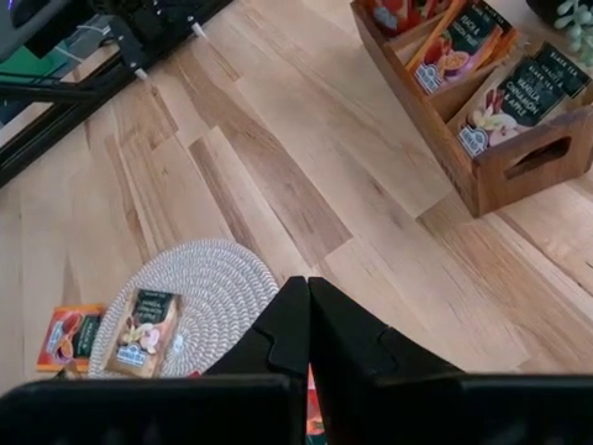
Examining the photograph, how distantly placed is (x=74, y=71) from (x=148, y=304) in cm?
56.7

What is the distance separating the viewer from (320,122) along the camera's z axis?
0.398m

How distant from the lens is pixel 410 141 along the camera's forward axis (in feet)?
1.131

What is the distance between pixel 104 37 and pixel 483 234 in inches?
29.06

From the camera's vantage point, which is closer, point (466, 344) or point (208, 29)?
point (466, 344)

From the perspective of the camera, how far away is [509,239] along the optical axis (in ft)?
0.904

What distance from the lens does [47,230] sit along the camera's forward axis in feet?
1.640

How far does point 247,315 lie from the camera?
319 mm

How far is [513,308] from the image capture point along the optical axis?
0.255m

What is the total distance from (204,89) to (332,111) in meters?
0.199

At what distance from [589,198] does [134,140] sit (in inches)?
19.14

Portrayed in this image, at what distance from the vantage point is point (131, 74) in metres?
0.588

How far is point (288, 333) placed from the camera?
71mm

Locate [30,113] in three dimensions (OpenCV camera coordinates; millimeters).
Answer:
(-474, -195, 680)

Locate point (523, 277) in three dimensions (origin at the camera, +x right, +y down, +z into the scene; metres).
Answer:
(0.144, 0.035, 0.261)

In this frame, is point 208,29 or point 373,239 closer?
point 373,239

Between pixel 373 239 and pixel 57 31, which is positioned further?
pixel 57 31
